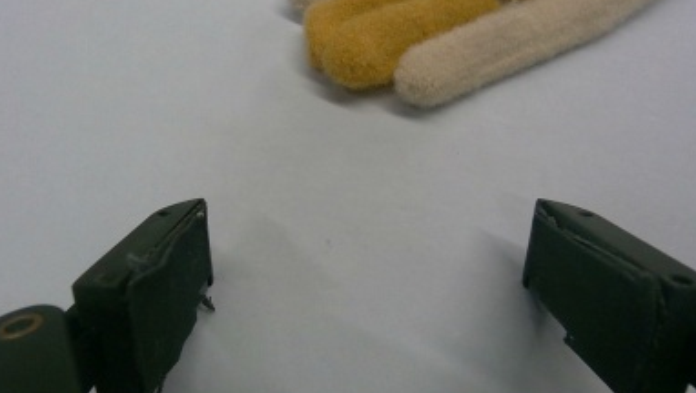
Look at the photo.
Question: distance camera pixel [563, 277]
Answer: It's about 0.077 m away.

Question: From this vantage point, how far off is pixel [10, 211]?
Answer: About 0.110 m from the camera.

Question: Which would the camera see as farther away: pixel [255, 355] or pixel [243, 146]?
Answer: Pixel [243, 146], it's more distant.

Question: Let me know the depth of pixel [268, 173].
Answer: Depth: 0.118 m.

Question: What's the z-distance of pixel [197, 113] from the camera?
Answer: Its depth is about 0.128 m.

Question: In three-dimensional space, how far apart are pixel [10, 211] and pixel [197, 113]?
Answer: It comes to 0.060 m.

Question: Pixel [115, 224] — depth?
Answer: 0.109 m.

